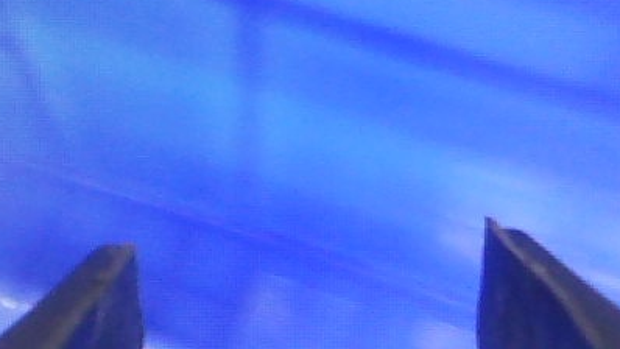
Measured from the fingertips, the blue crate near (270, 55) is 6.3 cm away.
